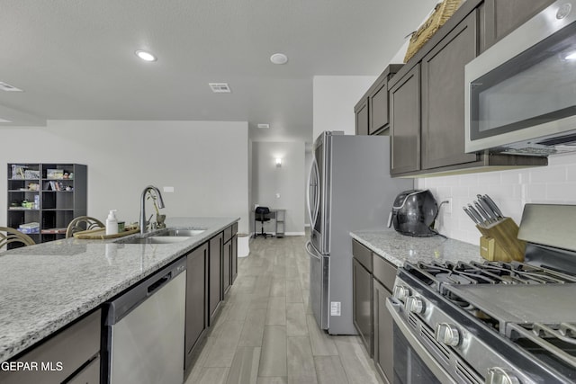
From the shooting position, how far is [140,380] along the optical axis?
1.05 metres

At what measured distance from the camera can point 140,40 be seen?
2326mm

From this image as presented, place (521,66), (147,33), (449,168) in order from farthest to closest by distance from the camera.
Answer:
(147,33) → (449,168) → (521,66)

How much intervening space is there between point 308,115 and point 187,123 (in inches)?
99.2

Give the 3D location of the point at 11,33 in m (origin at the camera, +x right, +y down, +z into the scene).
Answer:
(-2.53, -1.45, 2.25)

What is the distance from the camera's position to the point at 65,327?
0.72m

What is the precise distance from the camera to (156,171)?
5.13 m

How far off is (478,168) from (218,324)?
7.82 ft

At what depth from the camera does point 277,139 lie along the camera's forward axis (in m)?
6.99

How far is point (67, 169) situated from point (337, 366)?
19.8 ft

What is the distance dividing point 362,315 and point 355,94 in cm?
250

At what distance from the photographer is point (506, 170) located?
1.33m

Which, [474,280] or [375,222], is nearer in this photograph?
[474,280]

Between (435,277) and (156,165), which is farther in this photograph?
(156,165)

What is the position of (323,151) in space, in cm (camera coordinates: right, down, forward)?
(31, -35, 212)

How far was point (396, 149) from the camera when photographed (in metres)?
1.96

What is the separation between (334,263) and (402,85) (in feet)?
4.91

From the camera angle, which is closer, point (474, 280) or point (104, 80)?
point (474, 280)

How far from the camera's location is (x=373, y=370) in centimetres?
173

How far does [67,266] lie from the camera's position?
43.9 inches

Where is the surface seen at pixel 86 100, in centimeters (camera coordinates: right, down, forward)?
(-322, -147, 393)

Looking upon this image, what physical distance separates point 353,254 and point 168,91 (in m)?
3.38

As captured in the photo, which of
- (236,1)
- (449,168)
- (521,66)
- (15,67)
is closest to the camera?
(521,66)
